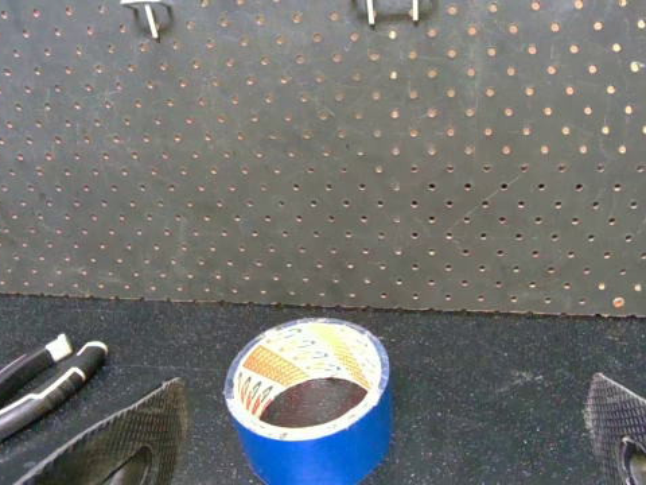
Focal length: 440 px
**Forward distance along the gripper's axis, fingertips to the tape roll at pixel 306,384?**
14.8 cm

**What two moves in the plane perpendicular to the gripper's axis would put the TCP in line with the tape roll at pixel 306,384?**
Left by 5.8 cm, down by 15.3 cm

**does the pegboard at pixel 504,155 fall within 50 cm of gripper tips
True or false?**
True

